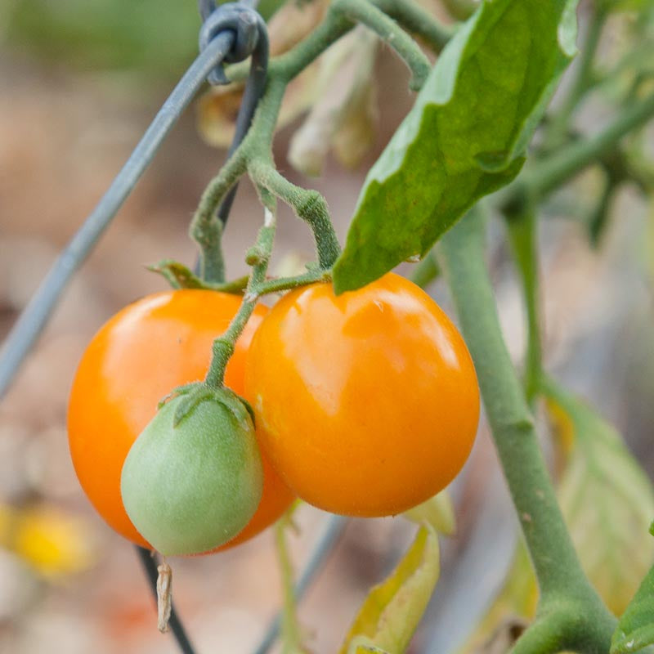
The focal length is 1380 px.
A ruler laid along the tomato fruit cluster @ (x=303, y=395) would read about 51 mm.
In this image, the depth of the tomato fruit cluster @ (x=303, y=395) is roughly 170 mm.
The ripe orange tomato @ (x=141, y=382) lies at roughly 186 mm from the camera.
In reality, the ripe orange tomato @ (x=141, y=382) is 33 mm wide.
The span of the unripe green tomato @ (x=194, y=473) from edge to edge is 17 mm.
